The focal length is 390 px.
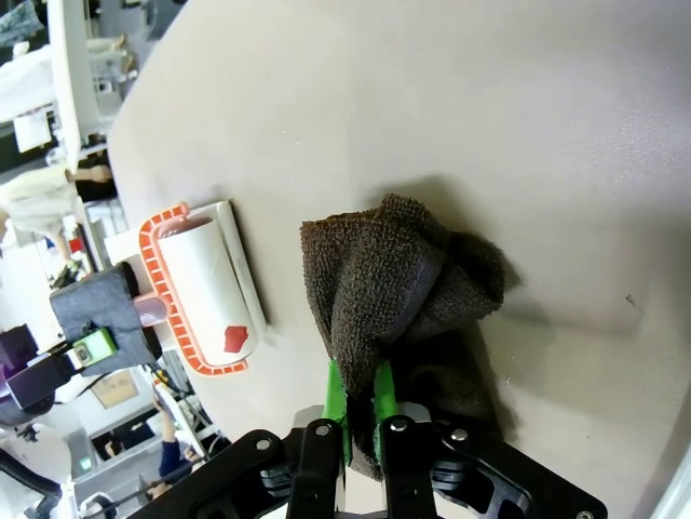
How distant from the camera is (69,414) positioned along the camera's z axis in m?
4.493

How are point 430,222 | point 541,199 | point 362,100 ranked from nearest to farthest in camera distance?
point 541,199, point 430,222, point 362,100

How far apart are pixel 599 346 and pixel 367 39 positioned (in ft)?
0.475

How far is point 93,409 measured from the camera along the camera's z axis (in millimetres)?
4745

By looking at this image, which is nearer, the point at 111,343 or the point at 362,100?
the point at 362,100

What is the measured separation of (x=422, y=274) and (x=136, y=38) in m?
3.650

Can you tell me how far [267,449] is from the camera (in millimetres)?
92

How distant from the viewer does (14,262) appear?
412.6 centimetres

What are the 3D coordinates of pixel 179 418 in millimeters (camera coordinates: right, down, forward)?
(-967, 885, 2054)

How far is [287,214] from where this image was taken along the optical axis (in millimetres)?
231

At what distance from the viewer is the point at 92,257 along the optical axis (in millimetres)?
1635

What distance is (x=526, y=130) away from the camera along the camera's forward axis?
0.362 ft

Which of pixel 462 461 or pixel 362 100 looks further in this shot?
pixel 362 100

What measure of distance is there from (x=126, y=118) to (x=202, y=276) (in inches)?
12.79

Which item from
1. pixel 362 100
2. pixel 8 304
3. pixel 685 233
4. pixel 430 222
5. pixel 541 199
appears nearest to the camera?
pixel 685 233

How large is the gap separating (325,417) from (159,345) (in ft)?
0.833

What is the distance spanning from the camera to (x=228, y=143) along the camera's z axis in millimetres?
256

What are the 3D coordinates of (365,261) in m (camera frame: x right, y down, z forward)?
(0.006, -0.002, 0.122)

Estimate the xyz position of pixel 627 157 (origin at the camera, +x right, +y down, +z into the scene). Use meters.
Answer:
(0.080, -0.031, 0.088)

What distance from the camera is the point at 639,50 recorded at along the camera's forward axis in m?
0.073

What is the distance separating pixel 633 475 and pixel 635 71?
0.478 feet

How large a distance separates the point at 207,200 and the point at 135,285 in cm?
9.4

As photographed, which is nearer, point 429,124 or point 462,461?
point 462,461
